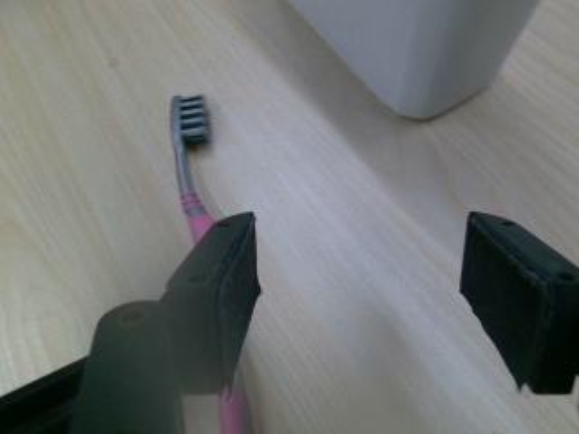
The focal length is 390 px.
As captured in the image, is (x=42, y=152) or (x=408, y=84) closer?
(x=408, y=84)

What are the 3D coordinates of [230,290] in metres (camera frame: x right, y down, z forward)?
(-0.011, 0.014, 0.077)

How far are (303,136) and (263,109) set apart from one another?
27 mm

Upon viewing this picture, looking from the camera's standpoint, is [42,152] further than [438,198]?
Yes

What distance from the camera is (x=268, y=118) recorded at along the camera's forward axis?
0.203 meters

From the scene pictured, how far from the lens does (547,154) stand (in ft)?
0.587

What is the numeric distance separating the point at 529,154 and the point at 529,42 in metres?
0.074

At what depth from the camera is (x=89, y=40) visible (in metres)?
0.239

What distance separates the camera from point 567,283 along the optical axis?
6.4 cm

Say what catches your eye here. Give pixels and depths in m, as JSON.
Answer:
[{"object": "toothbrush", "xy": [198, 217], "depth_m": 0.175}]

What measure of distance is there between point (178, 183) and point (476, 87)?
152mm

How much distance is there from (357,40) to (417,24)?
47 mm

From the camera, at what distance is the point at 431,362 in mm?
150

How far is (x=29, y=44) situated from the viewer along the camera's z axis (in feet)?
0.793

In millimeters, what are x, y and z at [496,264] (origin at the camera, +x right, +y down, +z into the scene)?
(45, 10, 81)

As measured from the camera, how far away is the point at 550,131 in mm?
183

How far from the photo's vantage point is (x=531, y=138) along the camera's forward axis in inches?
7.21

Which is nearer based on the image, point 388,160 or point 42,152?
point 388,160
